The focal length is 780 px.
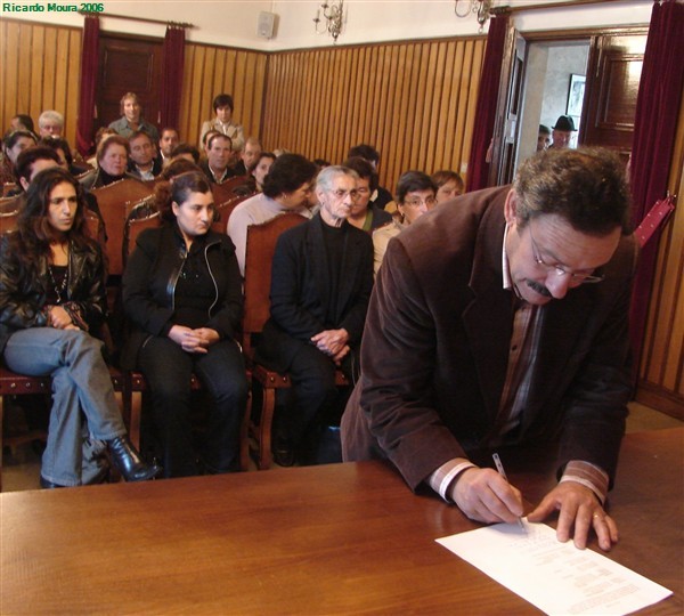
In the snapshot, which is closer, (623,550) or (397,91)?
(623,550)

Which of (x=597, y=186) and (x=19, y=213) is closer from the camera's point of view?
(x=597, y=186)

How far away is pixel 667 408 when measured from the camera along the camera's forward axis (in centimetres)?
527

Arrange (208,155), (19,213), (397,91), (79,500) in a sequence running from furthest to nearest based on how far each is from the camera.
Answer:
(397,91), (208,155), (19,213), (79,500)

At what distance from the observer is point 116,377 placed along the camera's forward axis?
334 centimetres

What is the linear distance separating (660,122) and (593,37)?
3.90ft

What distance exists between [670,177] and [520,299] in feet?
13.4

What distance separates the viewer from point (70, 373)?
3.10 metres

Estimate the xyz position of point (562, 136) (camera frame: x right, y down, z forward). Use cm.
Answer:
(205, -159, 729)

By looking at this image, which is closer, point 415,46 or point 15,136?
point 15,136

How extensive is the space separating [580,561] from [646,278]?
438 centimetres

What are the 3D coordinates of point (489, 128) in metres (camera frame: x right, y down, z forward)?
(1.34, -1.63, 7.11)

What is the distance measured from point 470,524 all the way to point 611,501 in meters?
0.37

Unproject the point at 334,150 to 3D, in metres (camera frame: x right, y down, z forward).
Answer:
(-0.09, -1.97, 9.80)

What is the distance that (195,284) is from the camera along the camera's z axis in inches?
142

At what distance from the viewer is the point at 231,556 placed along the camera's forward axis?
122 centimetres

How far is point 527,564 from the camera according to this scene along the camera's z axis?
1.32 meters

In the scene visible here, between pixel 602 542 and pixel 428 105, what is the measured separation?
7.30 meters

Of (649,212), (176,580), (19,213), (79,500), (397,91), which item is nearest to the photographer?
(176,580)

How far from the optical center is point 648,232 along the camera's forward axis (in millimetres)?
5004

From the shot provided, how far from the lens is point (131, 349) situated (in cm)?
339

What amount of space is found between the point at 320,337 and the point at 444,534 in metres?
2.30

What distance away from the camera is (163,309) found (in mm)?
3486
